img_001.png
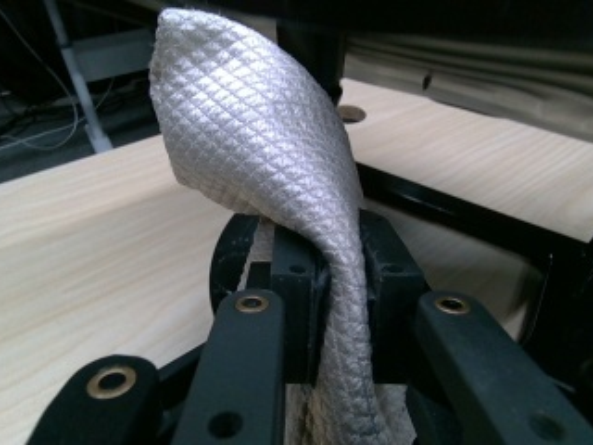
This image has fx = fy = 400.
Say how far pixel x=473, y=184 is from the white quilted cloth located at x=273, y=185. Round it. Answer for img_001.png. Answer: 35 centimeters
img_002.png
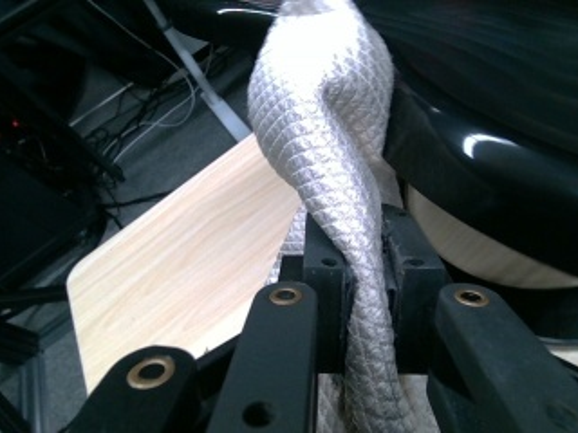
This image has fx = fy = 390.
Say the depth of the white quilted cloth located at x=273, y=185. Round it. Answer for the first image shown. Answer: 9 centimeters
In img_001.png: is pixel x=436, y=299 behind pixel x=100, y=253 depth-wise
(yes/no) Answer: no
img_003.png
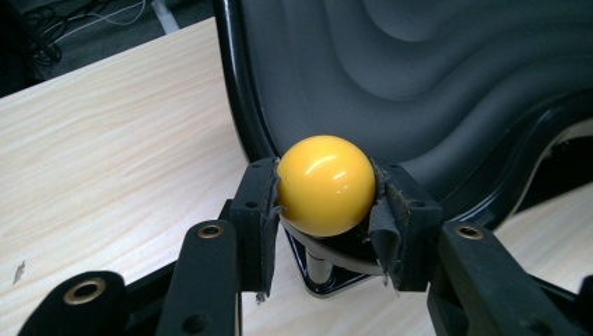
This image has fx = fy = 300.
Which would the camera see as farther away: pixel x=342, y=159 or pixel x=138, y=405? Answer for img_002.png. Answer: pixel x=342, y=159
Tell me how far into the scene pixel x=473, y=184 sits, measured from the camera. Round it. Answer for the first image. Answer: 39 centimeters
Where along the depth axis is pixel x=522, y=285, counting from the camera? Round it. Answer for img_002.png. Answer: 27 centimeters
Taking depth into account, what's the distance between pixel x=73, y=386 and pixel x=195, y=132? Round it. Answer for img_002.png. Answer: 103 centimeters
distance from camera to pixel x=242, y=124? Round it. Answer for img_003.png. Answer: 13 centimeters
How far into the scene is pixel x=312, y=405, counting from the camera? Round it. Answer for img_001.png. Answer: 9 centimeters
